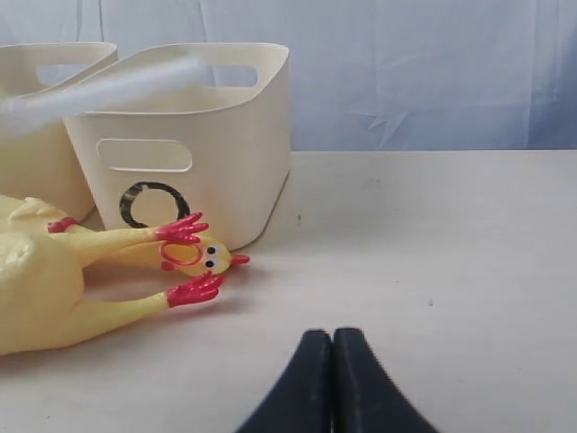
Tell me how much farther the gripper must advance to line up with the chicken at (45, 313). 8 inches
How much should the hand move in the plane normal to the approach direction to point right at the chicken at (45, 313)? 8 inches to the left / 4 inches down
